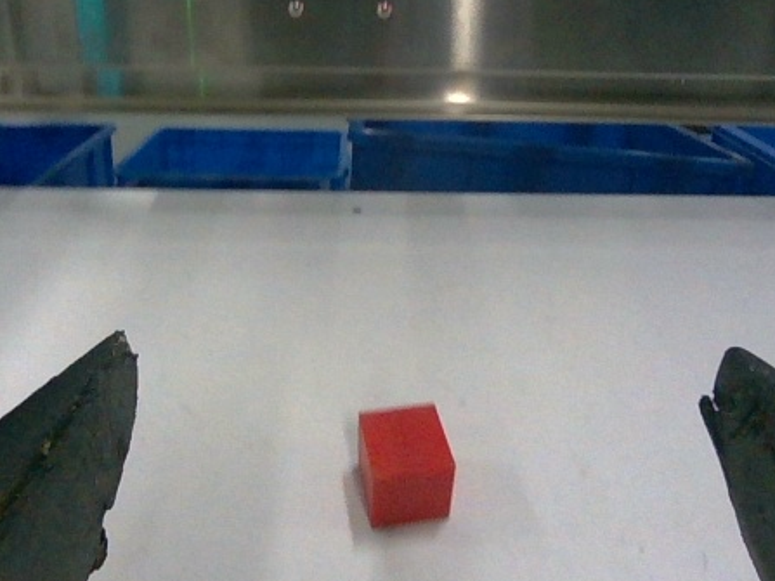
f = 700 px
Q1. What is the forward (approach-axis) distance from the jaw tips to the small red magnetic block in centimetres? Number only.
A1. 11.7

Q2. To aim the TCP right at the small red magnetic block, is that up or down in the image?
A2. down

